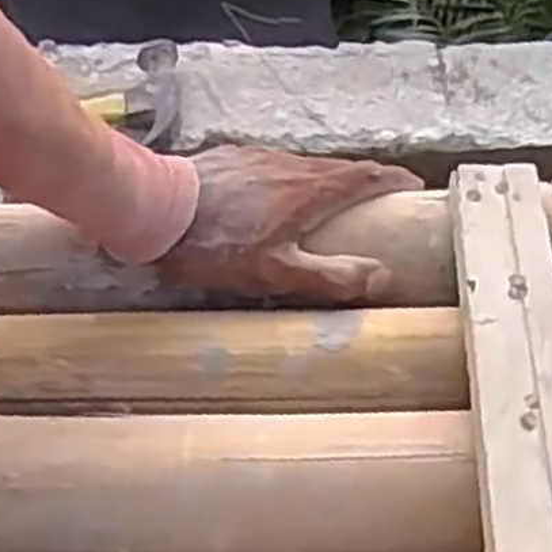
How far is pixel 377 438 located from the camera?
18.87 inches

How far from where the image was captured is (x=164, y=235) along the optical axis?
0.509 m

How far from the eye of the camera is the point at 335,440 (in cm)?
48.0

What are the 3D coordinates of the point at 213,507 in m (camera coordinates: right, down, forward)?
(-0.028, 0.105, 0.476)

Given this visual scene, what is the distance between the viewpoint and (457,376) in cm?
50.4

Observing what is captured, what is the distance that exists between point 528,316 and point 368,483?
10.8 centimetres

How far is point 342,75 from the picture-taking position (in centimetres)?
82.2

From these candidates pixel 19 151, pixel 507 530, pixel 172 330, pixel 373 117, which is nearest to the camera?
pixel 507 530

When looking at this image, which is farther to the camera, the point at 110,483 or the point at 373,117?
the point at 373,117

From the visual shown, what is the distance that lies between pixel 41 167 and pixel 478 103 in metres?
0.420

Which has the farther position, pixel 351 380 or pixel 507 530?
pixel 351 380

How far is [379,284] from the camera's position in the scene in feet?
1.792

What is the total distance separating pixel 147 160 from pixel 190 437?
0.144 metres

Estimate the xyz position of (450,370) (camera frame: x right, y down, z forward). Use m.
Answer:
(0.087, 0.047, 0.506)

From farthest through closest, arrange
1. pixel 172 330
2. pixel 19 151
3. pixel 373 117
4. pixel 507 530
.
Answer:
pixel 373 117 → pixel 172 330 → pixel 19 151 → pixel 507 530

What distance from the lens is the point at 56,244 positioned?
0.568 metres

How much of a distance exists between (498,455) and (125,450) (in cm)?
17.1

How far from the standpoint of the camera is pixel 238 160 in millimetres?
556

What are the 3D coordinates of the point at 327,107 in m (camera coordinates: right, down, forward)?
(0.041, -0.132, 0.801)

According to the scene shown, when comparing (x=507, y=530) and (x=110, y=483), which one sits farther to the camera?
(x=110, y=483)

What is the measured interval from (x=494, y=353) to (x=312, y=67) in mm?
428

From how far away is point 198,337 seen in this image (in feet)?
1.723

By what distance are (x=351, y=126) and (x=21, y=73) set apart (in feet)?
1.228
